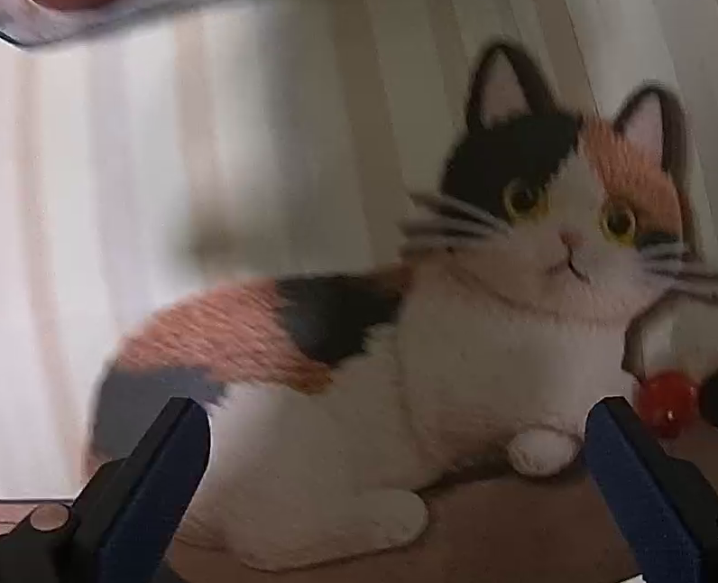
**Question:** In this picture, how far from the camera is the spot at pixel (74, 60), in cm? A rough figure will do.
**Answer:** Approx. 20 cm

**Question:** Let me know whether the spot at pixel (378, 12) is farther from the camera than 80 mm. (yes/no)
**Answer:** Yes

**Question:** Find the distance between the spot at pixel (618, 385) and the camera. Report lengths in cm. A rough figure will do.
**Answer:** Approx. 20 cm

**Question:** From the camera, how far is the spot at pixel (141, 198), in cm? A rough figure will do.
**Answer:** Approx. 20 cm

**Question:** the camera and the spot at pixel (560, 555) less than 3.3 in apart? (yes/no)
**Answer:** No

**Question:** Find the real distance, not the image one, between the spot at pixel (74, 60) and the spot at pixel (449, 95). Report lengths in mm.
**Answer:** Approx. 159 mm

